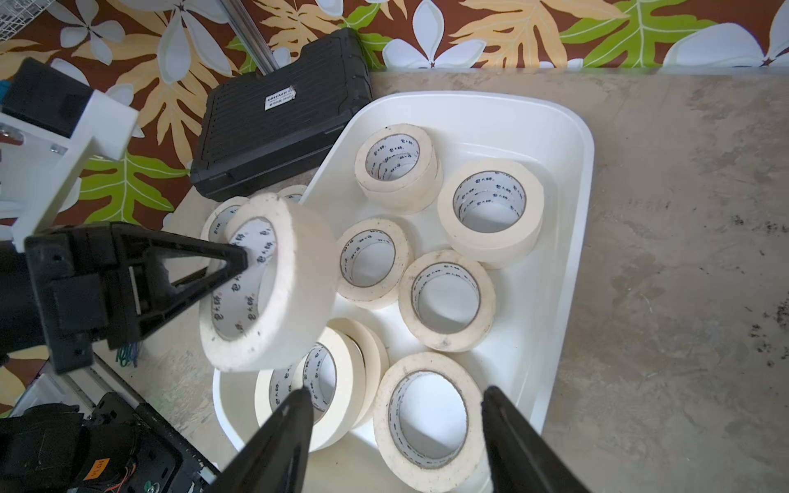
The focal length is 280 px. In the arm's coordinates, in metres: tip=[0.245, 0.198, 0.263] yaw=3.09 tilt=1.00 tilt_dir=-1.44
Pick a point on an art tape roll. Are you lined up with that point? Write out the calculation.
Art tape roll: pixel (491, 182)
Going straight down, the gripper lands at: (456, 410)
Gap right in the image ≈ 0.074 m
Gap up in the image ≈ 0.237 m
Image right, in the arm's axes = (cos(yaw), sin(yaw)) = (cos(3.09), sin(3.09)) = (-0.999, 0.052)
Image up, in the arm's axes = (-sin(yaw), cos(yaw)) = (-0.052, -0.999)
Move = gap right × image right + gap up × image up = 0.074 × (-0.999, 0.052) + 0.237 × (-0.052, -0.999) = (-0.086, -0.233) m
Target = tip + move = (0.245, 0.198) + (-0.086, -0.233) = (0.159, -0.035) m
Distance to move = √((-0.086)² + (-0.233)²) = 0.248 m
Lined up (within 0.02 m)? 0.248 ≥ 0.02, so no
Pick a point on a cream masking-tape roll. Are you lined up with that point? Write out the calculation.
Cream masking-tape roll: pixel (445, 262)
Going straight down, the gripper lands at: (456, 410)
Gap right in the image ≈ 0.005 m (measured parallel to the ground, though from here the point appears left of the landing spot)
Gap up in the image ≈ 0.149 m
Image right, in the arm's axes = (cos(yaw), sin(yaw)) = (cos(3.09), sin(3.09)) = (-0.999, 0.052)
Image up, in the arm's axes = (-sin(yaw), cos(yaw)) = (-0.052, -0.999)
Move = gap right × image right + gap up × image up = 0.005 × (-0.999, 0.052) + 0.149 × (-0.052, -0.999) = (-0.013, -0.149) m
Target = tip + move = (0.245, 0.198) + (-0.013, -0.149) = (0.232, 0.049) m
Distance to move = √((-0.013)² + (-0.149)²) = 0.150 m
Lined up (within 0.02 m)? 0.150 ≥ 0.02, so no
